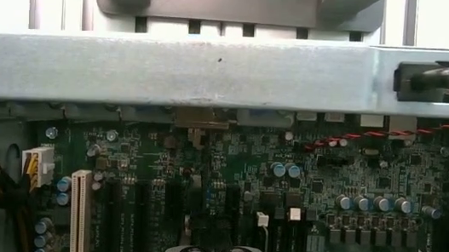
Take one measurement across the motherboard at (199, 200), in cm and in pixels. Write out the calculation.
Actual size ≈ 27.9 cm
Endpoints: (37, 205), (440, 195)
Size in the image = √((440 - 37)² + (205 - 195)²) = 403 px
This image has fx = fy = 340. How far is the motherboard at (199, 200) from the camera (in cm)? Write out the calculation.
Distance = focal length · actual size / size in the image = 340 · 27.9 / 403 = 23.5 cm
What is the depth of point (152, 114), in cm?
12.1
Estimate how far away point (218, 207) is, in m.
0.229
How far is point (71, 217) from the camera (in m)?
0.219
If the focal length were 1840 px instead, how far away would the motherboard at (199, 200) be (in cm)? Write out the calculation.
Distance = focal length · actual size / size in the image = 1840 · 27.9 / 403 = 127.4 cm
